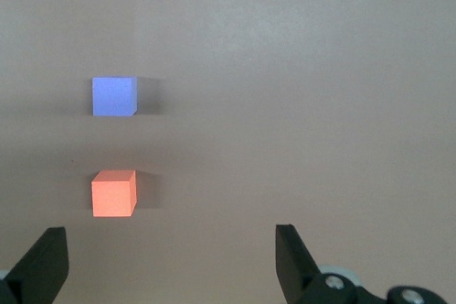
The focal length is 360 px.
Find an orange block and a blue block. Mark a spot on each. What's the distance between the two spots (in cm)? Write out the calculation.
Orange block: pixel (114, 198), depth ≈ 57.6 cm
Blue block: pixel (114, 92), depth ≈ 55.1 cm
Gap across the image ≈ 17.1 cm
Depth gap = 57.6 − 55.1 = 2.5 cm
Total distance = √(gap across the image² + depth gap²) = √(17.1² + 2.5²) = 17.3 cm
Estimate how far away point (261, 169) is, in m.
0.633
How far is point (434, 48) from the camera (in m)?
0.603
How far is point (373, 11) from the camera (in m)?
0.595
